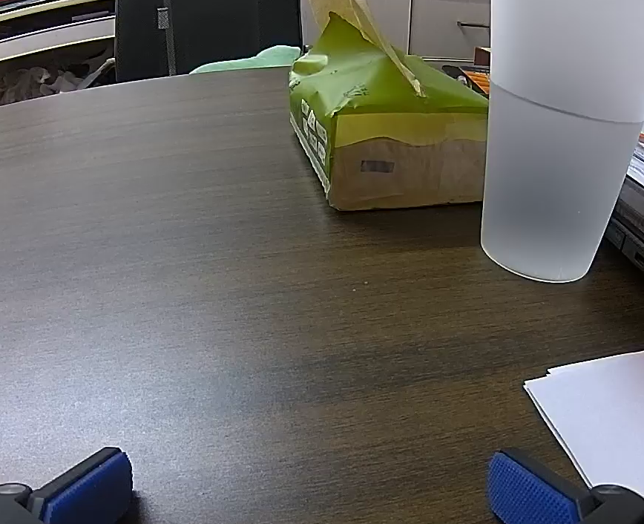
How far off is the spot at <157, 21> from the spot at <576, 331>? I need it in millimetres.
1254
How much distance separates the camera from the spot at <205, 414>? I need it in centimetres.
16.7
